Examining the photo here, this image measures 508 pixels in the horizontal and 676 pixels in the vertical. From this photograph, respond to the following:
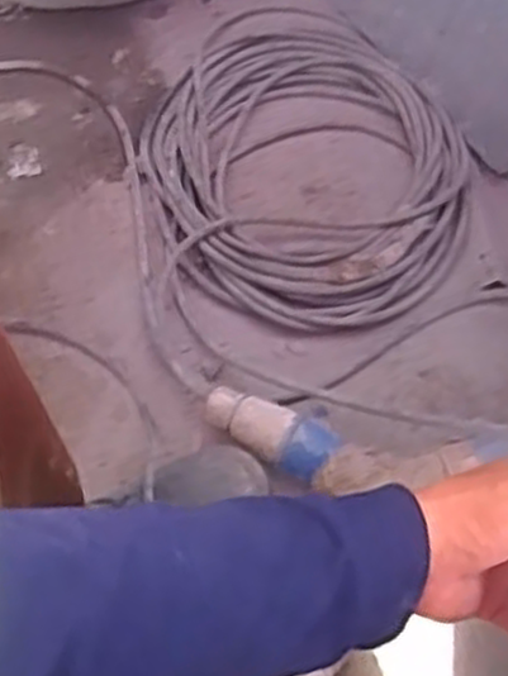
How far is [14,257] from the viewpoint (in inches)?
37.75

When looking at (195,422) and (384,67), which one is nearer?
(195,422)

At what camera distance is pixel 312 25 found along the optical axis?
3.632 ft

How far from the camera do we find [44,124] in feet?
3.43

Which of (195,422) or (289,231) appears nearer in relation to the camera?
(195,422)

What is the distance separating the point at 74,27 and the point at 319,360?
1.754 ft

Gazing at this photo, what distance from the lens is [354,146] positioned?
1.03 meters

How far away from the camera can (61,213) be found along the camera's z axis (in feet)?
3.24

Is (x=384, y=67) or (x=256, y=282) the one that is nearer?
(x=256, y=282)

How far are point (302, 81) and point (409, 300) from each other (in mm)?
314

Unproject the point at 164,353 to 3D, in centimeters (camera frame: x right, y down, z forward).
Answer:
(-8.5, 1.4, 90.2)

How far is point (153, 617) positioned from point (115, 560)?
0.090ft

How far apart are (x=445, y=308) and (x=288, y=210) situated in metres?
0.20

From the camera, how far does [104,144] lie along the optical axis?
1025 mm

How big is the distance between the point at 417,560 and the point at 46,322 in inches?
21.11

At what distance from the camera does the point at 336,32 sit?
109.6 cm

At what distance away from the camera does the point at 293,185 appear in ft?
3.30

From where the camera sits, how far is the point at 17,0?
3.658 feet

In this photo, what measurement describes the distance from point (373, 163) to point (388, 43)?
0.16m

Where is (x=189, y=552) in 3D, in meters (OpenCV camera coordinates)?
(-0.027, 0.090, 0.415)

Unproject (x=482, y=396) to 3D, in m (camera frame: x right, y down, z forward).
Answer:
(0.212, 0.054, 0.880)

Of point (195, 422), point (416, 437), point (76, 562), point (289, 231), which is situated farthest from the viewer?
point (289, 231)

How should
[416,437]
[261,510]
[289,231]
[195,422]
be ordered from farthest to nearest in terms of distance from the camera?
[289,231] → [195,422] → [416,437] → [261,510]
